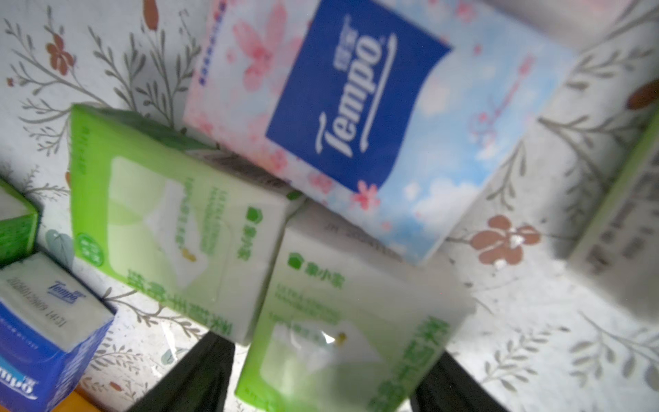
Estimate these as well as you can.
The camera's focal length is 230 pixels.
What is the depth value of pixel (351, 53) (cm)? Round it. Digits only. 5
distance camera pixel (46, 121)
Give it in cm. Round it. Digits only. 11
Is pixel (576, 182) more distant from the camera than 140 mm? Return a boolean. false
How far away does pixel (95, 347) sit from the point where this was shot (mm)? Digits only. 139
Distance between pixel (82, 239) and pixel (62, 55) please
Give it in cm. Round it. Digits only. 8
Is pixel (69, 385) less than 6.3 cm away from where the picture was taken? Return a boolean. false
